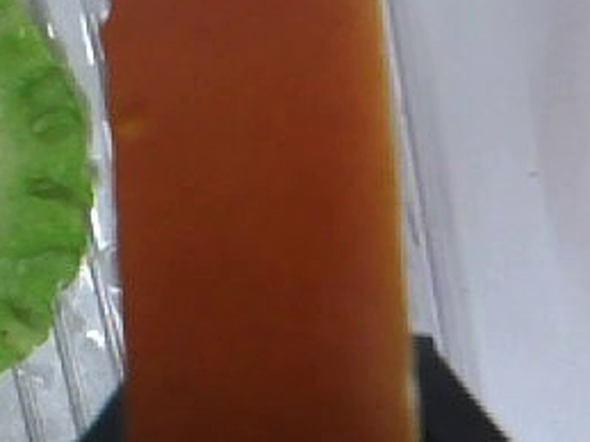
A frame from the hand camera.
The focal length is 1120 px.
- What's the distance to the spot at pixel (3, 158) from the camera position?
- 23.9 cm.
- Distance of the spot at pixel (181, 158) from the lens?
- 6.9 cm.
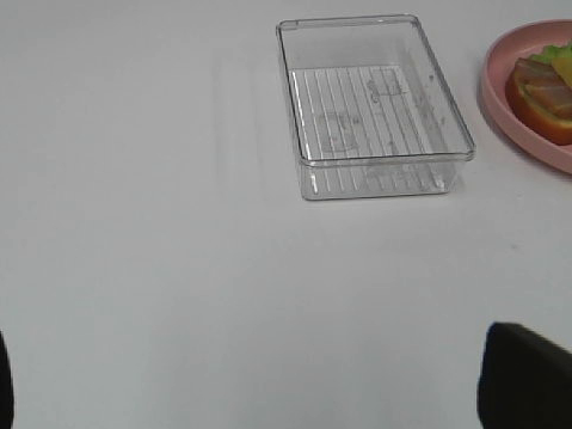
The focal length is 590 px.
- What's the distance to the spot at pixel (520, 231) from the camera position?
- 47.1 cm.
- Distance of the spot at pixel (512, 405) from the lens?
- 11.2 cm.
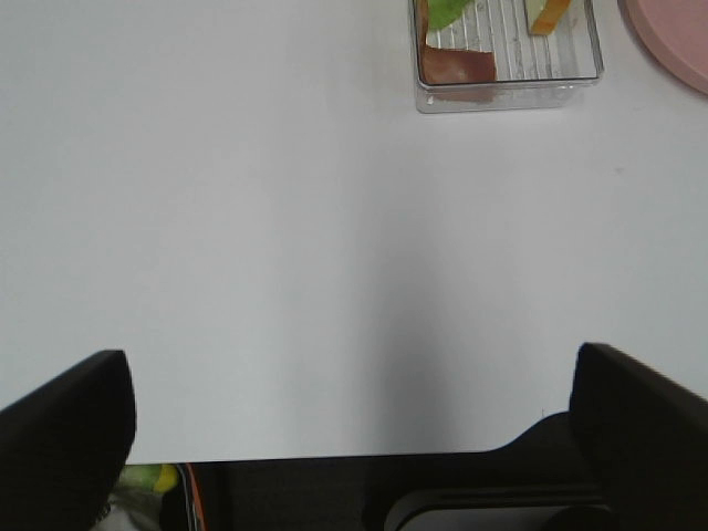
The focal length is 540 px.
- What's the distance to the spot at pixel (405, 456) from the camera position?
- 47.4 cm.
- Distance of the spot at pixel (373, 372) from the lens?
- 38.3 cm.
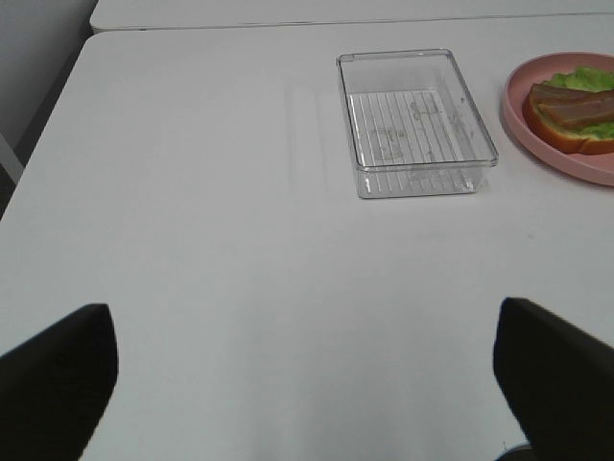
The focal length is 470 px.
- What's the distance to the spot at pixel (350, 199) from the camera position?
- 47.8 cm.
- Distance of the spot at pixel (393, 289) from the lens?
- 40.9 cm.
